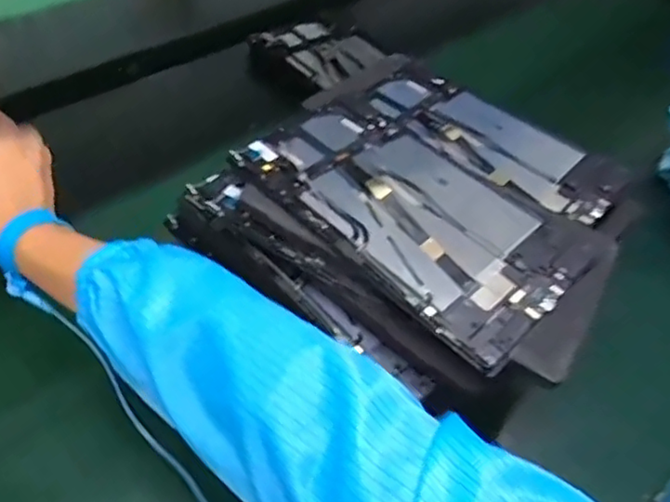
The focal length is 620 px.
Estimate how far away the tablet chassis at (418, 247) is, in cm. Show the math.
Edge pixels: (229, 151), (580, 340)
Actual span ≈ 29.8 cm
Apparent span = sqrt((580 - 229)^2 + (340 - 151)^2) = 399 px
Distance = focal length * actual span / apparent span = 620 * 29.8 / 399 = 46.3 cm
